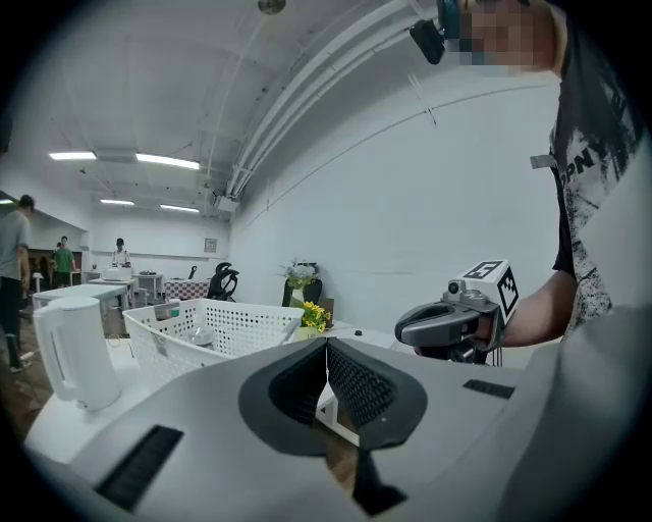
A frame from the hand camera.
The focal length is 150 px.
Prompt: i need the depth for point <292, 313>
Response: Around 38.0 centimetres.

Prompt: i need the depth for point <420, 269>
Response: Around 78.7 centimetres.

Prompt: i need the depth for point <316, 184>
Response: Around 153.4 centimetres.

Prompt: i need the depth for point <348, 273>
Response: Around 117.1 centimetres.

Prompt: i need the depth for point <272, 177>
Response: Around 252.0 centimetres.

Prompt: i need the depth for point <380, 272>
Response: Around 97.4 centimetres.

